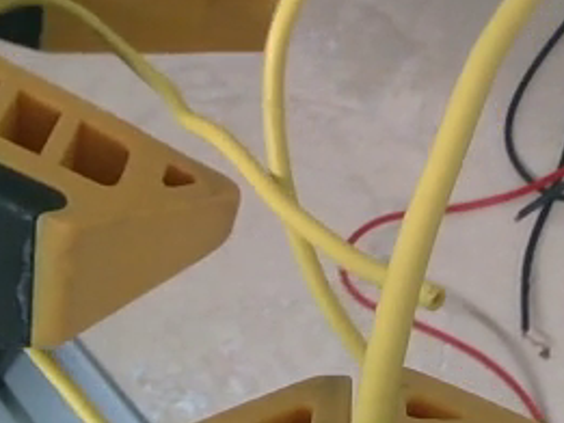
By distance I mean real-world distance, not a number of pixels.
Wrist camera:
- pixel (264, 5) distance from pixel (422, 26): 0.204 meters
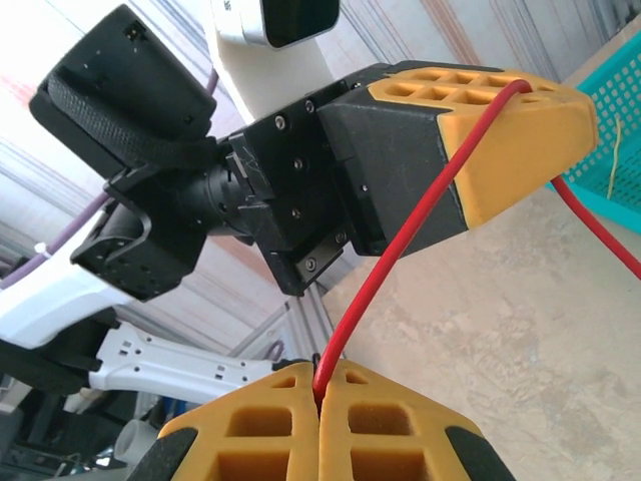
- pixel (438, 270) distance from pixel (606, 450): 0.298 meters
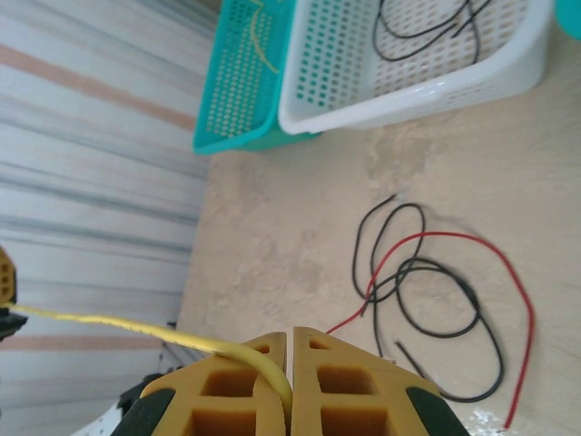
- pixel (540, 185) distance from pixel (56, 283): 0.812 meters
